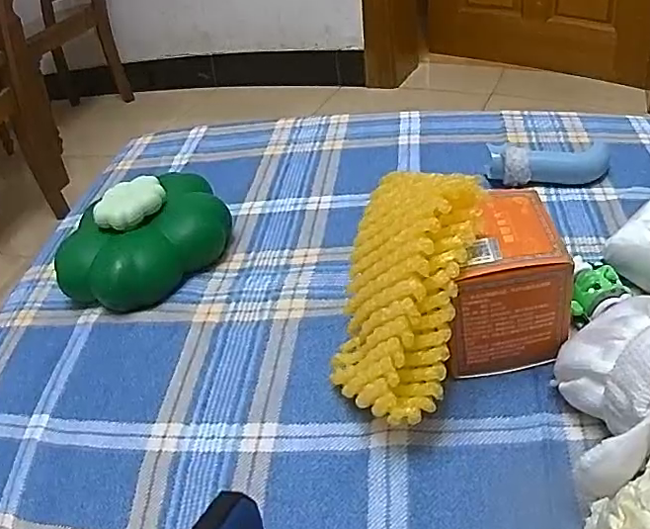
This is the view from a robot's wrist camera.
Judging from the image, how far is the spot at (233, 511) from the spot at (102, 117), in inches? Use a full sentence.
Between the spot at (233, 511) and the spot at (102, 117), the distance is 90.3 in.

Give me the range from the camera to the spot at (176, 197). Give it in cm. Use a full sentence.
Relative to the camera, the spot at (176, 197) sits at a depth of 30.5 cm.

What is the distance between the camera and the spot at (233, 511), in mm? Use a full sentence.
In camera coordinates, the spot at (233, 511) has a depth of 102 mm.

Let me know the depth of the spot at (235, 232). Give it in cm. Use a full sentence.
The spot at (235, 232) has a depth from the camera of 31.8 cm.

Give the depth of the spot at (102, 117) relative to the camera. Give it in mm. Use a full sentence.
From the viewpoint of this photo, the spot at (102, 117) is 2149 mm away.

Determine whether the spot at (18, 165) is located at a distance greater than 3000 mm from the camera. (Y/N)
N.

